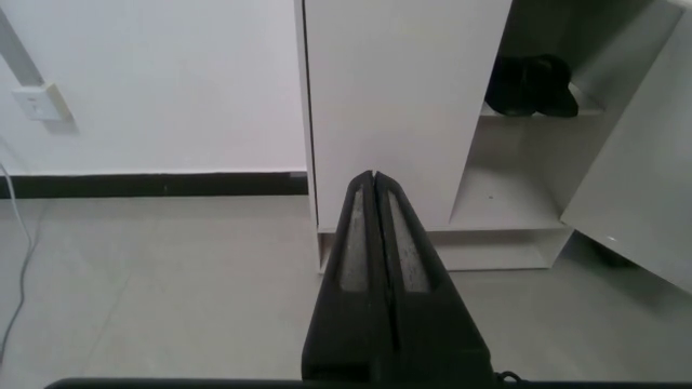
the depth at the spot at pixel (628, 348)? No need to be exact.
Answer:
Approximately 616 millimeters.
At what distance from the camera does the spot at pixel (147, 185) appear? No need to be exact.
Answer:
The depth is 838 millimeters.
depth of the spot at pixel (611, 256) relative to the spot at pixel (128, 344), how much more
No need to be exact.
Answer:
Estimated 147 millimeters.
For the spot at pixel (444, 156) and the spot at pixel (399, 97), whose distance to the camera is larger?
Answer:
My answer is the spot at pixel (444, 156).
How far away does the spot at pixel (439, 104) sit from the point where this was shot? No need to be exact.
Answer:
Maybe 460 millimeters.
